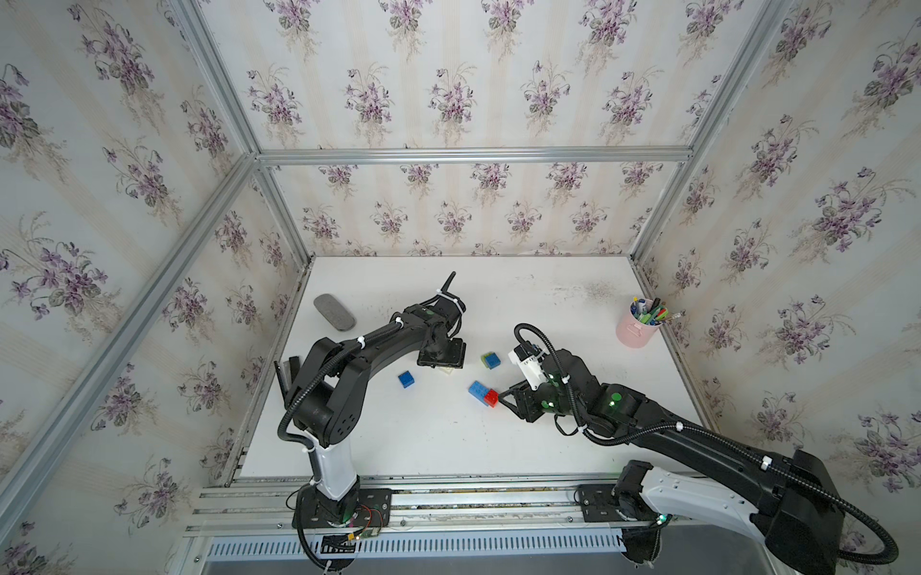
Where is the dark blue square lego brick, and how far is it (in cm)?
(492, 359), 93.1 cm
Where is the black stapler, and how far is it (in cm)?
(288, 371), 91.4 cm
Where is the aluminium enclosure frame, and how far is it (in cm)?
(88, 394), 50.4 cm
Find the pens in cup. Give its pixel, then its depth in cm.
(644, 310), 96.4 cm
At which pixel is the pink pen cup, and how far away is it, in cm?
(631, 333), 94.7 cm
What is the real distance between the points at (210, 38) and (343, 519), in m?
1.03
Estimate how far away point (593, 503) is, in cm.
74.2
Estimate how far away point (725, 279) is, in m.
0.89
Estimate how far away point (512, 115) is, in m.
0.92
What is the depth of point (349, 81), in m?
0.84
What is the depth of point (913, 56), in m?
0.53
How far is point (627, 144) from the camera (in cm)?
97.1
